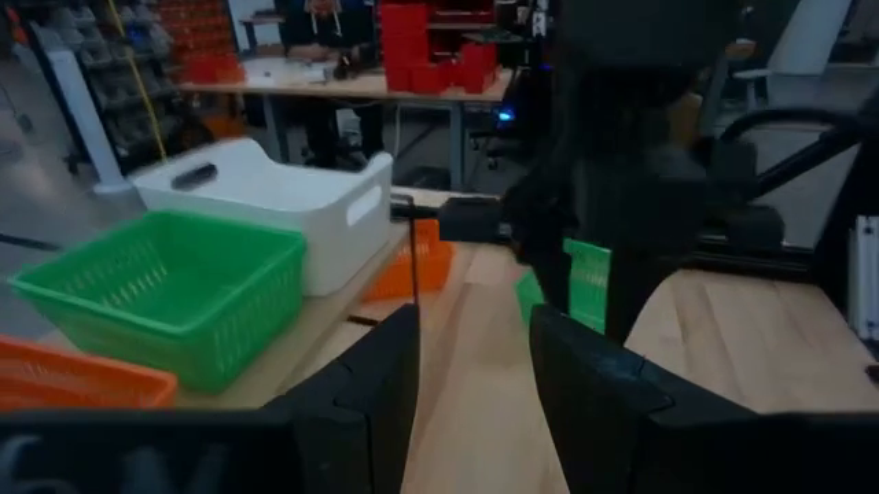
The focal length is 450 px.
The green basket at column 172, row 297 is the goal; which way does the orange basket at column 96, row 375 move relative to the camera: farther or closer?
Farther
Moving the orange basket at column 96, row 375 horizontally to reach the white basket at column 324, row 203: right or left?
Right
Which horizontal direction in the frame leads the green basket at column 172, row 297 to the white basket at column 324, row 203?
Right
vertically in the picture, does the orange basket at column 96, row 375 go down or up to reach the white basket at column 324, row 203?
Up
